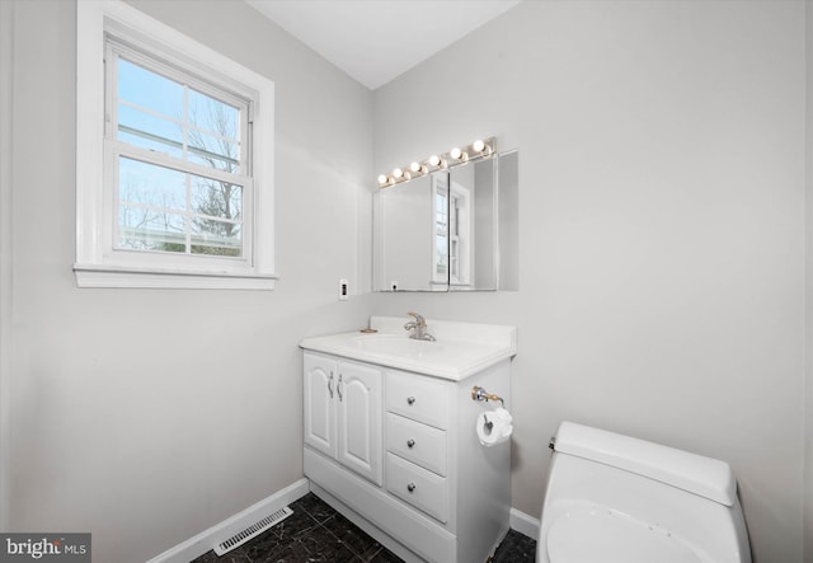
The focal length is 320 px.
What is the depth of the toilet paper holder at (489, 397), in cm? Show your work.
Endpoints: (471, 393), (504, 400)
Actual size ≈ 13.6 cm
Apparent size = √((504 - 471)² + (400 - 393)²) = 34 px
Distance = focal length × actual size / apparent size = 320 × 13.6 / 34 = 128.0 cm
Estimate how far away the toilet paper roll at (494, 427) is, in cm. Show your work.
Endpoints: (495, 407), (495, 445)
Actual size ≈ 14.0 cm
Apparent size = 445 - 407 = 38 px
Distance = focal length × actual size / apparent size = 320 × 14.0 / 38 = 117.9 cm
